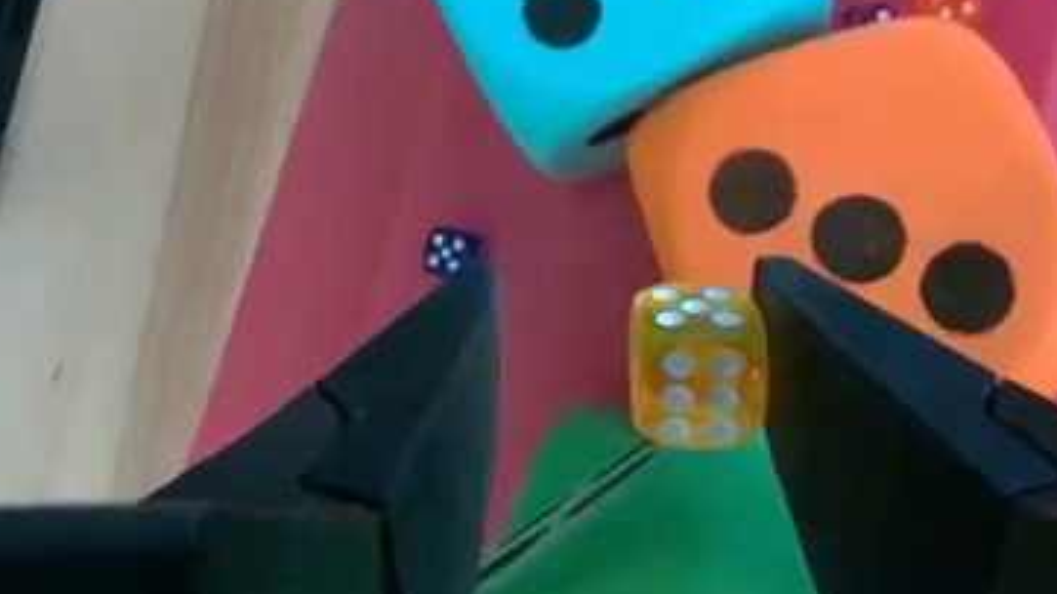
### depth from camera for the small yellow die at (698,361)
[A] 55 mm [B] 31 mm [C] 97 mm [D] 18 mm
[C]

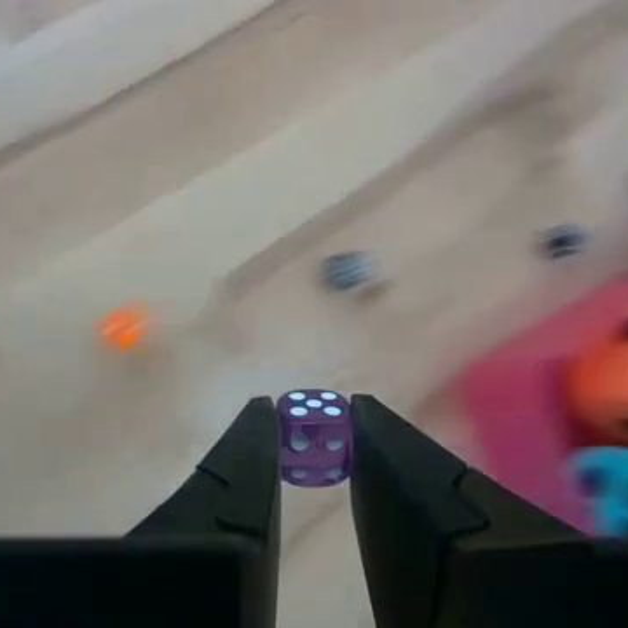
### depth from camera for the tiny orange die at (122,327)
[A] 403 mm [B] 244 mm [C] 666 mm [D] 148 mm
[B]

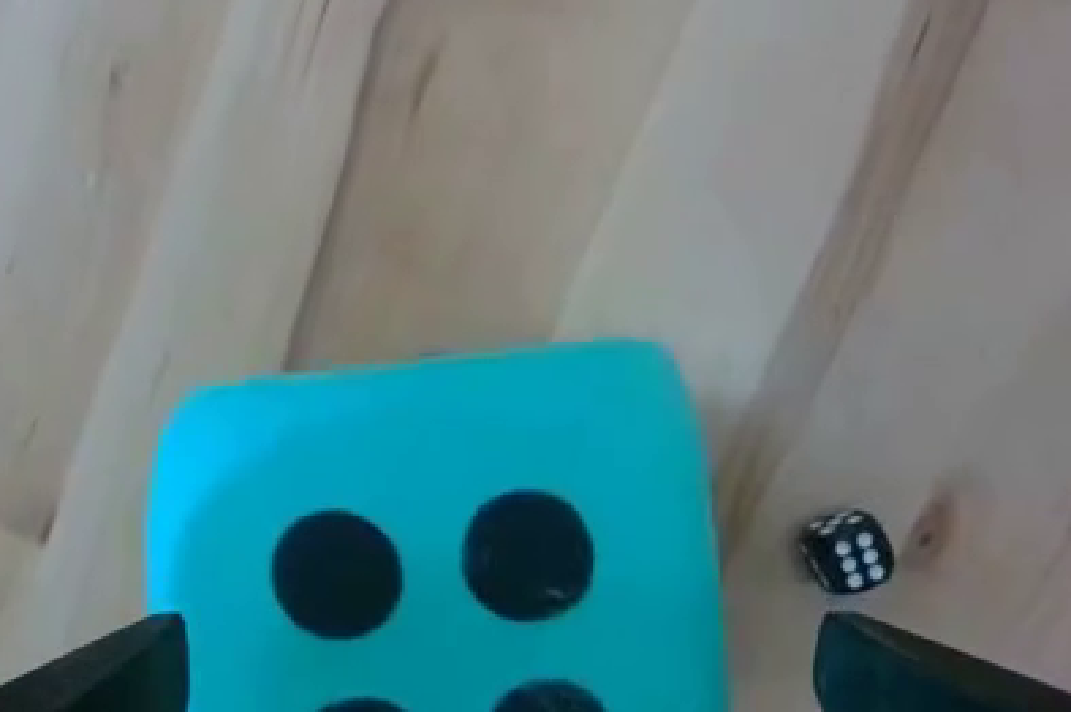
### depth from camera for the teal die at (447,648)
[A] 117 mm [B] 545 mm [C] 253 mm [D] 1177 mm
[A]

